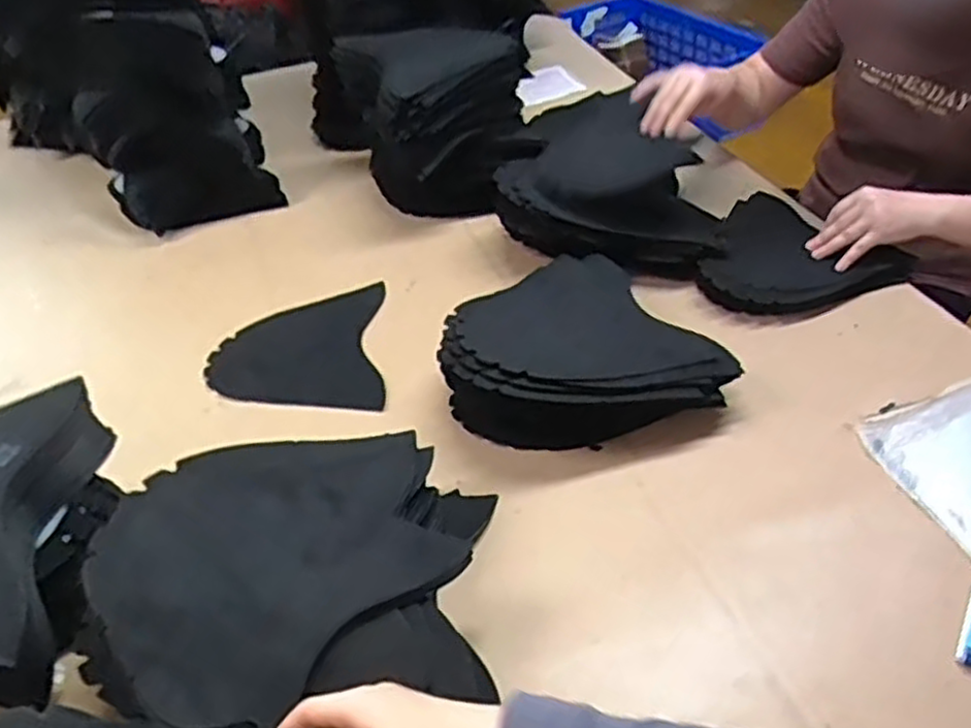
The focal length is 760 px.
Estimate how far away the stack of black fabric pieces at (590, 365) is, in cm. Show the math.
Endpoints: (454, 417), (711, 339)
True size ≈ 30.1 cm
Size in pixels = √((711 - 454)² + (417 - 339)²) = 269 px
Depth = focal length · true size / size in pixels = 760 · 30.1 / 269 = 85.0 cm
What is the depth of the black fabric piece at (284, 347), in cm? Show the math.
Endpoints: (203, 374), (381, 374)
True size ≈ 22.6 cm
Size in pixels = 381 - 203 = 178 px
Depth = focal length · true size / size in pixels = 760 · 22.6 / 178 = 96.5 cm
